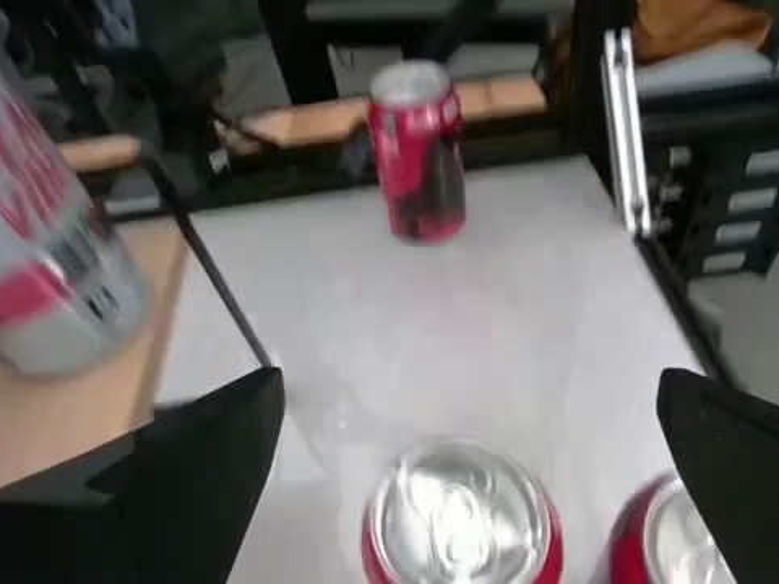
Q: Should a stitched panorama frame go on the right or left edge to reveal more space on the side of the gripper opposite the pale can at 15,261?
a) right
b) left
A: a
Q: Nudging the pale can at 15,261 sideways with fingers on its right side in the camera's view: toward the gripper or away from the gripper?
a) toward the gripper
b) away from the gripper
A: b
